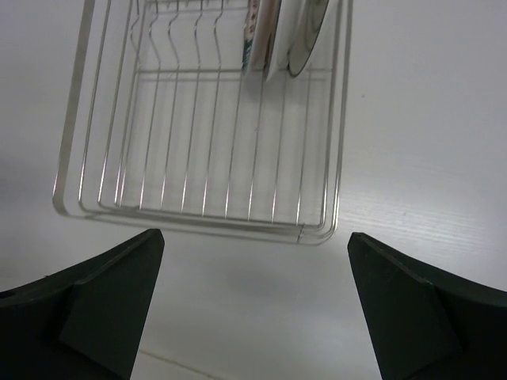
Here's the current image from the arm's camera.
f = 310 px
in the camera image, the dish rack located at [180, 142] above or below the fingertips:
above
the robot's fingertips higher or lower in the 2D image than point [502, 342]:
higher
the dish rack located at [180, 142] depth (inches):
17.3
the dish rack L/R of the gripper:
left
